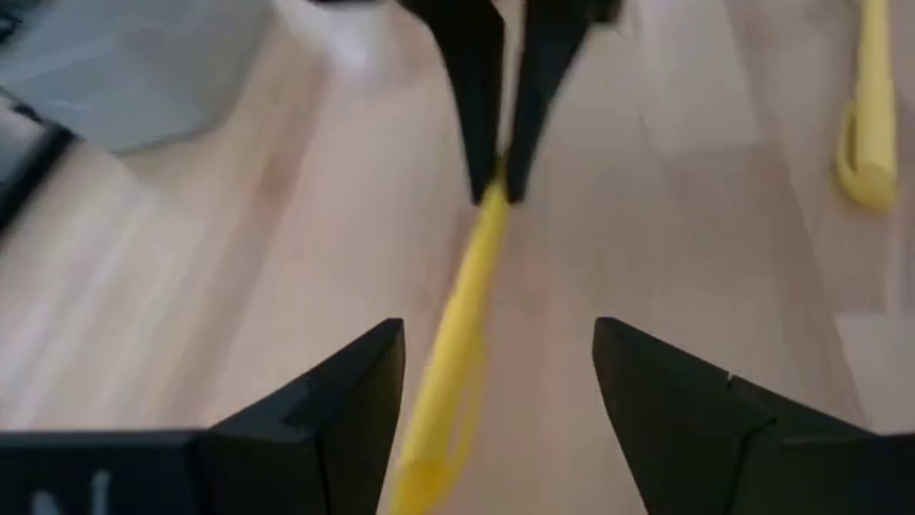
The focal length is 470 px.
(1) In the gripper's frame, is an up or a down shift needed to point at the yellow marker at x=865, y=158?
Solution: up
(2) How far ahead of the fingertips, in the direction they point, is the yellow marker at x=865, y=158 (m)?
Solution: 0.073 metres
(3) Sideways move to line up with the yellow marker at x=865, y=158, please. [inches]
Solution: right: 5.4 inches
